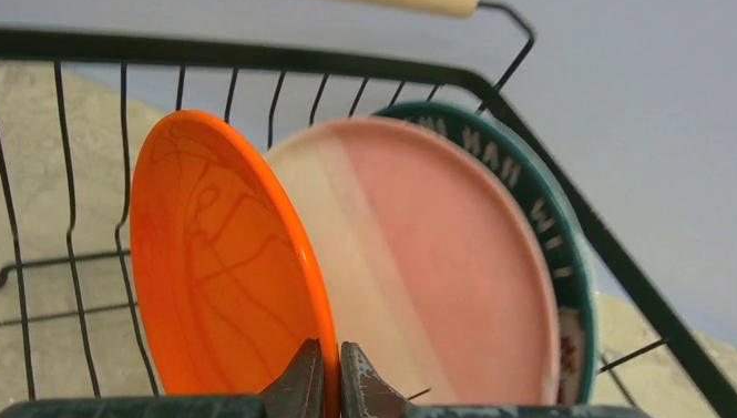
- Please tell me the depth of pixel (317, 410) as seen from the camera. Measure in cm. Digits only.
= 9.2
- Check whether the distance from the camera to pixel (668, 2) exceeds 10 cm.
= yes
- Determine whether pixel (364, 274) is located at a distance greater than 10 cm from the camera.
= yes
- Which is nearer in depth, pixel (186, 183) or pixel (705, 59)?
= pixel (186, 183)
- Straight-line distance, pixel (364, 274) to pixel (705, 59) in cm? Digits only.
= 28.8
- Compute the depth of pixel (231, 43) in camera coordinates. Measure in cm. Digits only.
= 23.0
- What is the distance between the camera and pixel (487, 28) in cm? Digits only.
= 34.4
